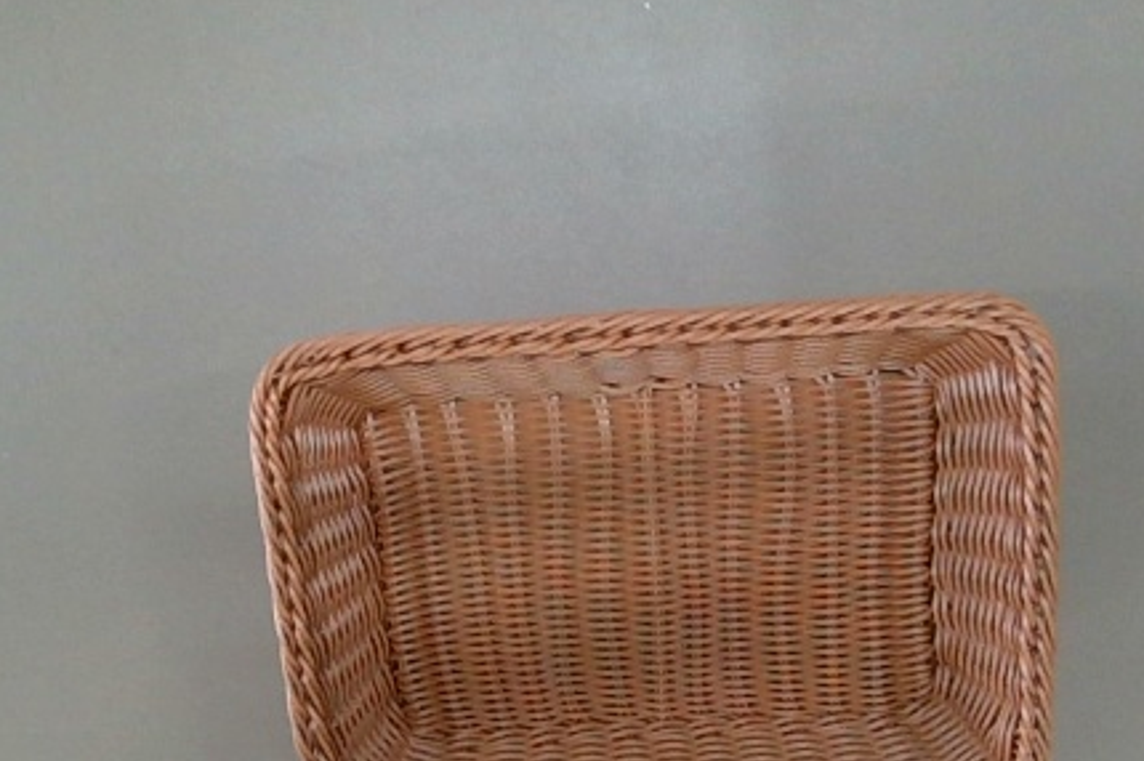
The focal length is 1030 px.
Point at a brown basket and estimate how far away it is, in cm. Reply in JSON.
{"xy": [639, 576], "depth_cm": 50.3}
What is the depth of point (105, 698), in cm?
52.6
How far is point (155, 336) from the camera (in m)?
0.49
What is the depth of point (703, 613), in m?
0.50
